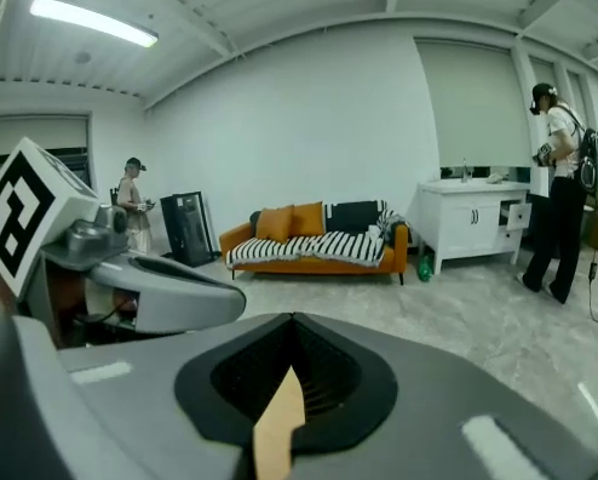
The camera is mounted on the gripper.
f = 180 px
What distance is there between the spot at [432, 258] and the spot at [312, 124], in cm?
182.3 cm
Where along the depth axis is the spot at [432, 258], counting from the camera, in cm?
158.6 cm
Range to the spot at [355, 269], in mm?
1405 mm
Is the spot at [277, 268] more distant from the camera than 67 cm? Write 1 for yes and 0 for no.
1
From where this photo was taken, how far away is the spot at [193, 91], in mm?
1883 mm
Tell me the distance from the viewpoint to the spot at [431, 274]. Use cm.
143.6 cm
